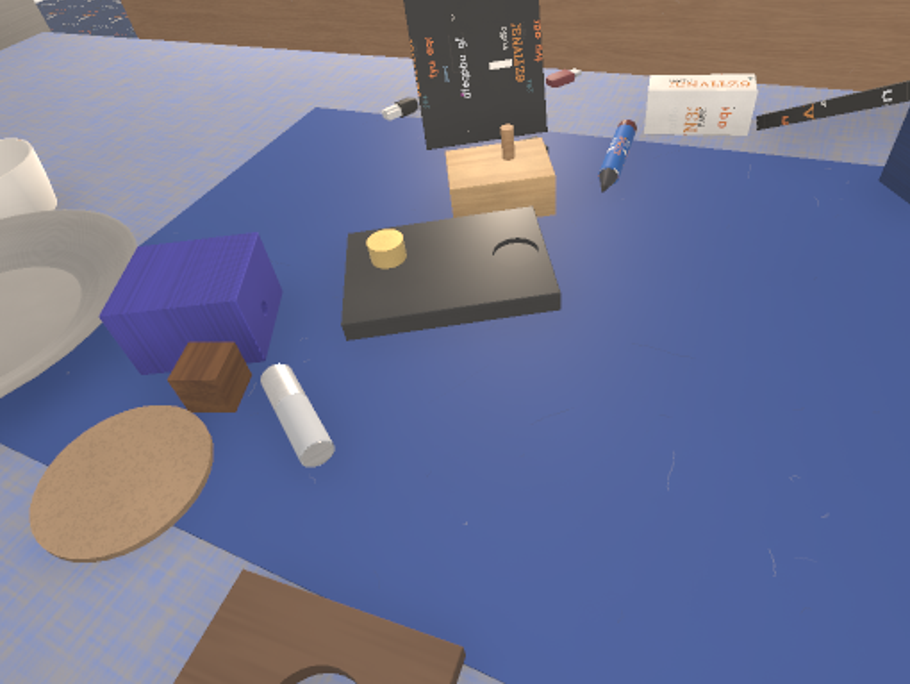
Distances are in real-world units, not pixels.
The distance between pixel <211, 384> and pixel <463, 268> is 16.5 centimetres.
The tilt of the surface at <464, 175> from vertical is 90 degrees.
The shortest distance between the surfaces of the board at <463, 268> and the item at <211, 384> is 5.9 centimetres.
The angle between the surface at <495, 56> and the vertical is 17 degrees.
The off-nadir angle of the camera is 45 degrees.
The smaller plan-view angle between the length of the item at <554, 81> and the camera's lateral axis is 31 degrees.
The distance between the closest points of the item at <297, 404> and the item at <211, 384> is 1.4 centimetres.
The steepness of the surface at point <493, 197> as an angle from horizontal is 90 degrees.
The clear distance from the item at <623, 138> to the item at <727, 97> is 1.0 centimetres.
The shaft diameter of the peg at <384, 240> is 2.4 centimetres.
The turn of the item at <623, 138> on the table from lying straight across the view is 69 degrees.
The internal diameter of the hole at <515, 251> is 3.0 centimetres.
